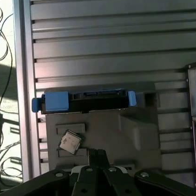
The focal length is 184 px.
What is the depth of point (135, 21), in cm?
37.1
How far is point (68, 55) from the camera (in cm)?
36.9
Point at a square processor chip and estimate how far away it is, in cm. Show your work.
Location: (70, 141)
Endpoints: (66, 151), (75, 133)
Apparent span = sqrt((75 - 66)^2 + (151 - 133)^2) = 20 px
Actual span: about 3.7 cm
Distance from the camera = focal length * actual span / apparent span = 184 * 3.7 / 20 = 34.0 cm
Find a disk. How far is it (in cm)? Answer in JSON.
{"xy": [93, 100], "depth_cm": 21.0}
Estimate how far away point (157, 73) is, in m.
0.37
